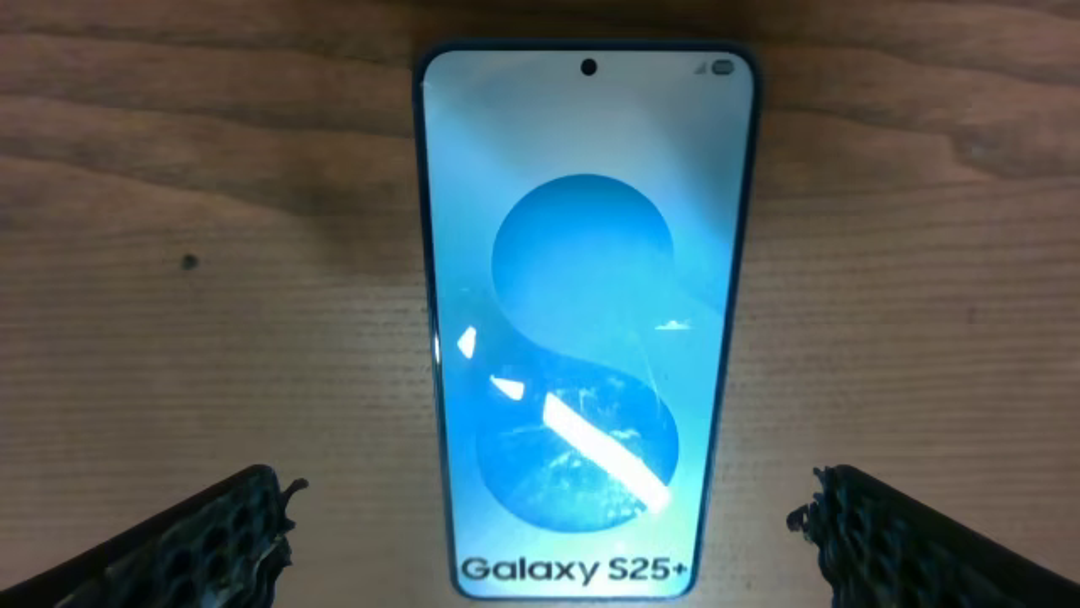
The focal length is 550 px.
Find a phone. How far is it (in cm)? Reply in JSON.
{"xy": [586, 135], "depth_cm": 11.8}
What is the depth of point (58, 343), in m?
0.144
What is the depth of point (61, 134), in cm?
12.5
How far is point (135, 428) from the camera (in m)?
0.153
